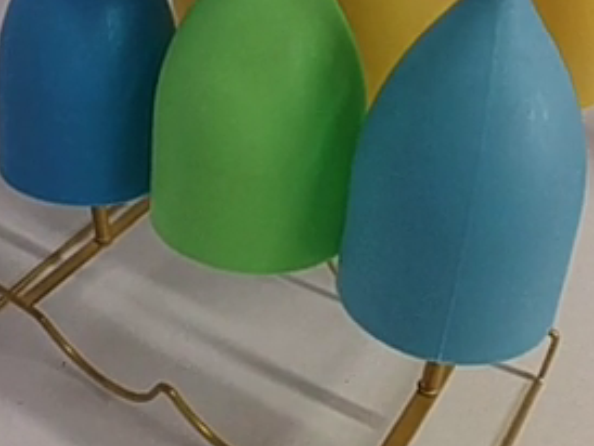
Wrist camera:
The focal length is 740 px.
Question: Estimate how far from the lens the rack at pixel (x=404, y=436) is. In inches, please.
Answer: 15.9 inches

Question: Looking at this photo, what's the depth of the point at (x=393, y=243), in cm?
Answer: 23.2 centimetres

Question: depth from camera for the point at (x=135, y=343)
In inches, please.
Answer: 18.5 inches

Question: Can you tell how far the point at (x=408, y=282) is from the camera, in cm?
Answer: 23.4 centimetres

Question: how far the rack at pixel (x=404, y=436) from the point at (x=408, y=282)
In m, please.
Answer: 0.199 metres

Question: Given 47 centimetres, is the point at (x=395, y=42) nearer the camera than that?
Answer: yes

